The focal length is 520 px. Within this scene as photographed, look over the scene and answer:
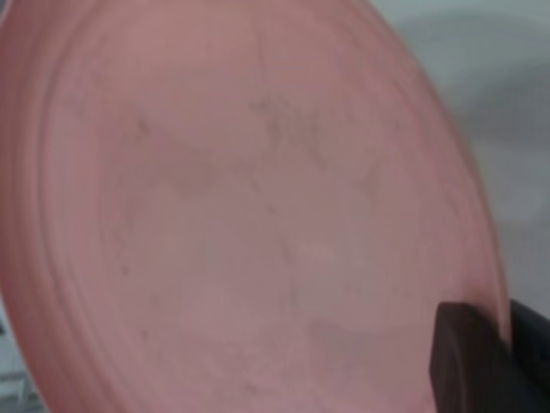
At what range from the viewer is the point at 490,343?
10.4cm

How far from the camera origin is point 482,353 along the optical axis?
0.328 ft

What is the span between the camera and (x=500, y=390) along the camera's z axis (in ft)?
0.291

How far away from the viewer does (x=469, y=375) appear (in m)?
0.093

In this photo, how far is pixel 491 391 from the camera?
0.088 metres

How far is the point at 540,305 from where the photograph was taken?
0.182 metres

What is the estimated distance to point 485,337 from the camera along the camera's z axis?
0.348 feet

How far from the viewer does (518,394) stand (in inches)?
3.46

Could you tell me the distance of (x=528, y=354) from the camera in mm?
111
